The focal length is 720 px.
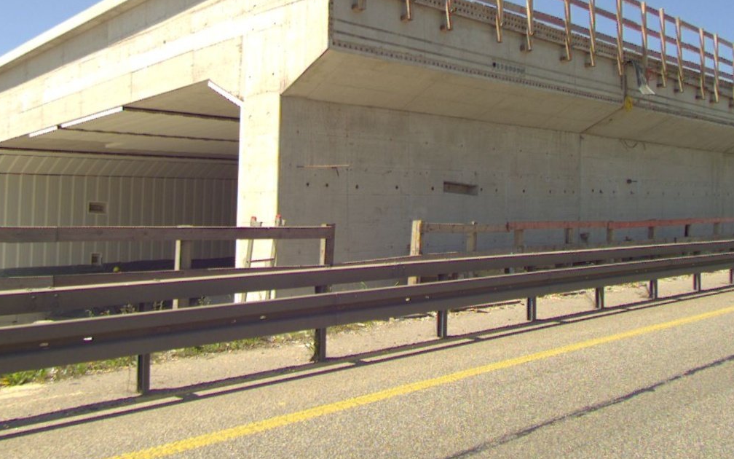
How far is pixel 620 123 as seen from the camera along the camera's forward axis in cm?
1985

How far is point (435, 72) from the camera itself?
1325 centimetres

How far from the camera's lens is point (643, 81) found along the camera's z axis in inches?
719

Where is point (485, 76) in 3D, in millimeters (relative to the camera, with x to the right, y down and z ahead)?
(2227, -2824, 14212)

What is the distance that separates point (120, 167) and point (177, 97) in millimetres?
13259

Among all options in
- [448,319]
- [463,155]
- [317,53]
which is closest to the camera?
[448,319]

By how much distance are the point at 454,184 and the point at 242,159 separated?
5153 millimetres

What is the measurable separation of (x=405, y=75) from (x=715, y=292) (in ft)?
21.9

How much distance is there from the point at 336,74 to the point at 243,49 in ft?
6.29

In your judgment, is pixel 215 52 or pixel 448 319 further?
pixel 215 52

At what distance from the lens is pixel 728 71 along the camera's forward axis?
2336 cm

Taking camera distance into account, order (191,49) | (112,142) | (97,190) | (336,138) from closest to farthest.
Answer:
(336,138) → (191,49) → (112,142) → (97,190)

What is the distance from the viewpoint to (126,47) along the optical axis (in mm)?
15517

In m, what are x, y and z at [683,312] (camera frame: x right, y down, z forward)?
(4.51, 1.13, 11.18)

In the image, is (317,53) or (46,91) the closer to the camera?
(317,53)

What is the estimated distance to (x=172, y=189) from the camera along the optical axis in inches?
1160

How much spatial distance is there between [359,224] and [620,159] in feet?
34.5

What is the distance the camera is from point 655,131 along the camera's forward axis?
71.5 ft

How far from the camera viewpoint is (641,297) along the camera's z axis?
42.0 feet

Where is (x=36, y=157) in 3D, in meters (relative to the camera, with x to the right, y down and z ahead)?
(-11.66, -2.43, 24.27)

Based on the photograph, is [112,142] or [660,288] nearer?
[660,288]

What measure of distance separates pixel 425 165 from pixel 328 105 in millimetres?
2907

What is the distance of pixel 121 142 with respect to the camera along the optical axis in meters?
21.7
